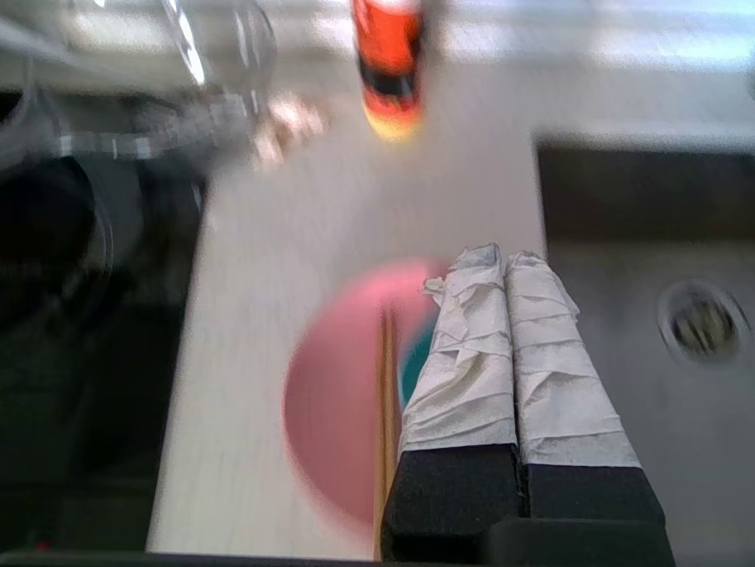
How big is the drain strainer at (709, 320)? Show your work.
Physical size ≈ 11.0 cm
Opposite edges: (659, 320), (743, 320)
Apparent size = 743 - 659 = 84 px
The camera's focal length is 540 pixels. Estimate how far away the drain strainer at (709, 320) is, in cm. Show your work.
Depth = focal length · physical size / apparent size = 540 · 11.0 / 84 = 70.7 cm
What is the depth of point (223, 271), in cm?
44.1
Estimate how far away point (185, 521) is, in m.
0.36
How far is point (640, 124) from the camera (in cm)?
53.5
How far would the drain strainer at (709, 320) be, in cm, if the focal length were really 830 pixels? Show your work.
Depth = focal length · physical size / apparent size = 830 · 11.0 / 84 = 108.7 cm
